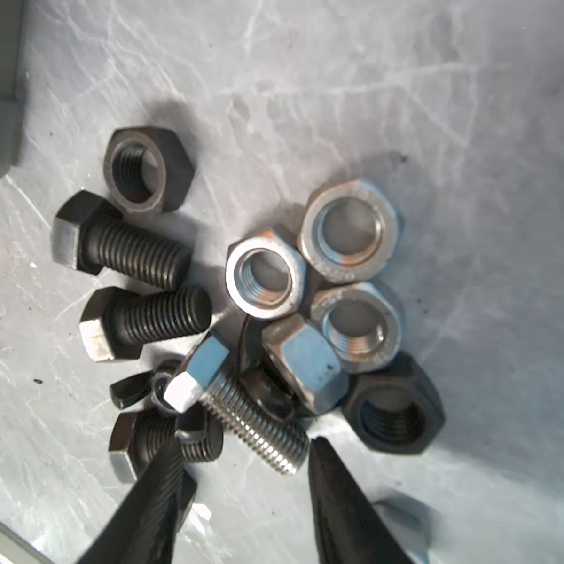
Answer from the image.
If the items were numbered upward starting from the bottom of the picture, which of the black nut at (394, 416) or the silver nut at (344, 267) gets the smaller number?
The black nut.
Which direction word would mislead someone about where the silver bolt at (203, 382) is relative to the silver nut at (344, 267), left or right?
Right.
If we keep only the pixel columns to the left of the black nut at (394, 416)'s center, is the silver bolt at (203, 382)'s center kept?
Yes.
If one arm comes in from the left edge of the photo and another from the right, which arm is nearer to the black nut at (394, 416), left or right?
Right.
